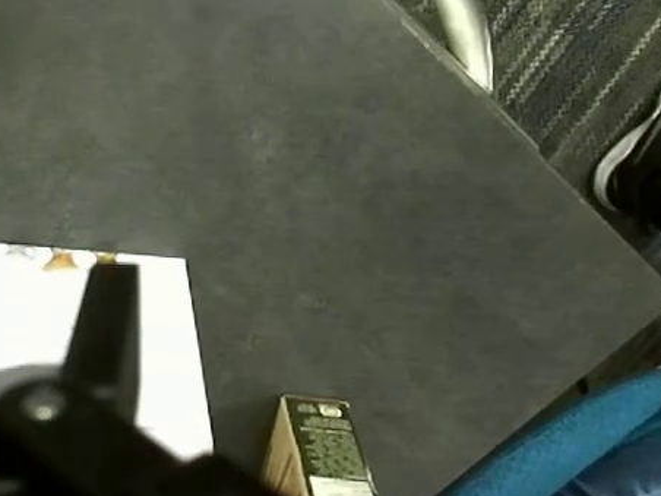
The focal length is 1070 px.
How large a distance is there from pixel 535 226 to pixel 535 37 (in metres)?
1.008

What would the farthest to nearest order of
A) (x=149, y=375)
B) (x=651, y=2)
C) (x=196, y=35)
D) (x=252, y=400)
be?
(x=651, y=2), (x=252, y=400), (x=196, y=35), (x=149, y=375)

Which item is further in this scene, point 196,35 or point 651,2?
point 651,2

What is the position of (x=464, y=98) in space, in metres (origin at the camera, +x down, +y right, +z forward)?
(-0.067, 0.059, 0.486)

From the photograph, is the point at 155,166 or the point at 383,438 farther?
the point at 383,438

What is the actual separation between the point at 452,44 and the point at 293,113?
4.83 inches

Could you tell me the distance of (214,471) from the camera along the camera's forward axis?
0.316ft

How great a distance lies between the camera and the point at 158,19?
17.36 inches

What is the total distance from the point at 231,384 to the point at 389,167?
0.133 metres

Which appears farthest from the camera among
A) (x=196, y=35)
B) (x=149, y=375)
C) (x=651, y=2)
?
(x=651, y=2)

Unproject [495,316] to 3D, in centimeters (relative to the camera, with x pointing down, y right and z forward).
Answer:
(3.3, 8.0, 53.9)

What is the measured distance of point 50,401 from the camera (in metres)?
0.112

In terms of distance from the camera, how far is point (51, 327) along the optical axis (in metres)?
0.427

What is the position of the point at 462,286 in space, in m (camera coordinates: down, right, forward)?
(0.018, 0.063, 0.529)

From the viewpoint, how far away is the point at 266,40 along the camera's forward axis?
455 millimetres

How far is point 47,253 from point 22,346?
0.237 ft

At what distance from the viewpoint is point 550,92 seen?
1522 millimetres

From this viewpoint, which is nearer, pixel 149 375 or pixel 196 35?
pixel 149 375

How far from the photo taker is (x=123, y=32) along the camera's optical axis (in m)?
0.441

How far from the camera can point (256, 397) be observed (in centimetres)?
53.4

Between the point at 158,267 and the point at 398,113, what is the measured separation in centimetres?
12.9

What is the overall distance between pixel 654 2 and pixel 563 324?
1060 mm

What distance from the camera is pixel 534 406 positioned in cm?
57.0
